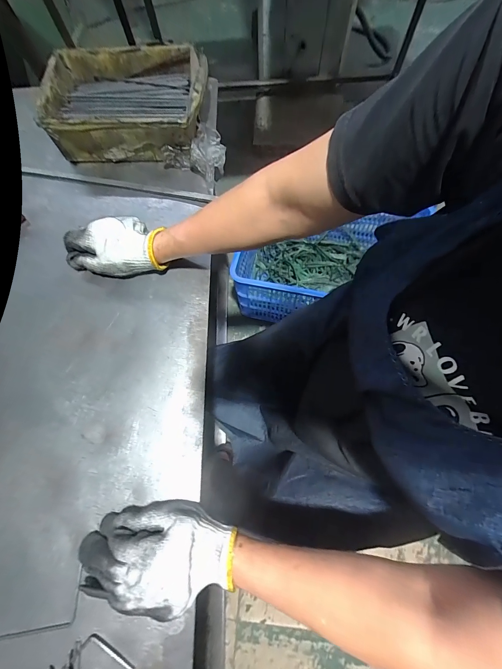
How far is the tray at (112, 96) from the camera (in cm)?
50.9
